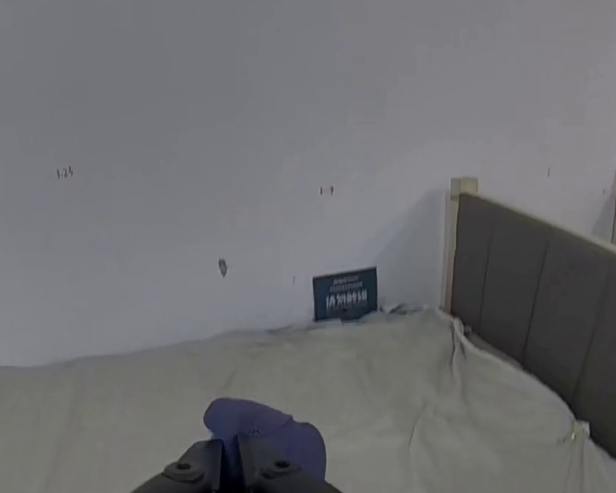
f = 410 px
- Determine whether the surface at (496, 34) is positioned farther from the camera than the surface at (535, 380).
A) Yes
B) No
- A
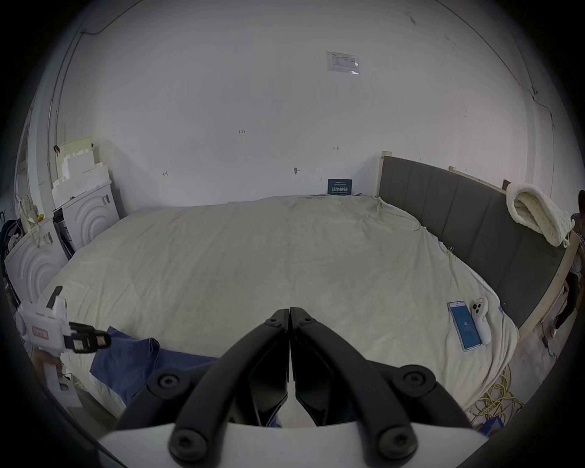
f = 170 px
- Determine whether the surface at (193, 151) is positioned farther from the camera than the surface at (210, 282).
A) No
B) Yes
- B
